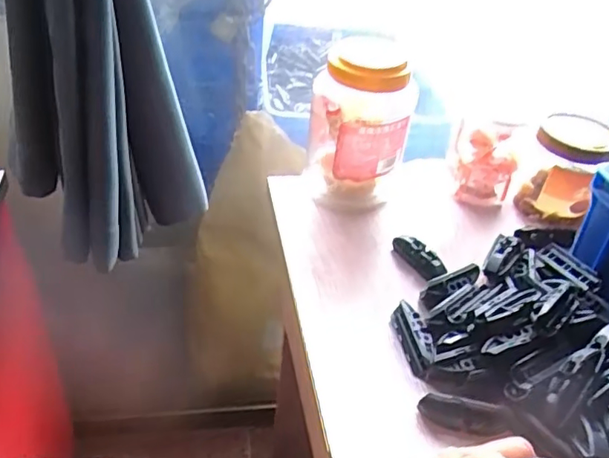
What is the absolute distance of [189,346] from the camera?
121.0 centimetres

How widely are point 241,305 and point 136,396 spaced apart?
11.75 inches

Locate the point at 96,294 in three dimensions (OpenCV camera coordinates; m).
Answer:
(-0.425, 0.135, 1.176)

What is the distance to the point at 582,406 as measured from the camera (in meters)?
0.422

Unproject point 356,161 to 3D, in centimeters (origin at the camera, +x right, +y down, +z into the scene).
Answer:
(5.5, -7.2, 61.3)

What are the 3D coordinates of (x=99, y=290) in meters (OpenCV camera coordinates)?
(-0.422, 0.126, 1.181)

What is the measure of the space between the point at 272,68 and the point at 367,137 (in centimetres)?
87.7

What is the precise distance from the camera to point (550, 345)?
0.460m

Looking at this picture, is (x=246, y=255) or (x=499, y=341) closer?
(x=499, y=341)

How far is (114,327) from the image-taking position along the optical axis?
118.6 cm

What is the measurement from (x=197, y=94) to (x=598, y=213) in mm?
693

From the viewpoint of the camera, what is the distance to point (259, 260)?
3.765 ft

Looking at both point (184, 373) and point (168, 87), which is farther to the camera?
point (184, 373)

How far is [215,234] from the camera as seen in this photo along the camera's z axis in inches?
44.54

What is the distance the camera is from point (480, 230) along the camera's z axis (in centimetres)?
66.9

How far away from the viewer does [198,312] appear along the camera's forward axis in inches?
47.14

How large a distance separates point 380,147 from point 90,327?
832mm

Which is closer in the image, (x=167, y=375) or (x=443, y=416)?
(x=443, y=416)

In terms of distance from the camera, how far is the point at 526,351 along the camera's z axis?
45.4 cm

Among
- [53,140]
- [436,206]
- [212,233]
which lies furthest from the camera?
[212,233]

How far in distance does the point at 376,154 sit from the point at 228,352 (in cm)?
72.8

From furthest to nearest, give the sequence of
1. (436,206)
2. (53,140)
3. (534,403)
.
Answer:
(53,140)
(436,206)
(534,403)

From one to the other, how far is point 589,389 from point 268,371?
33.65 inches
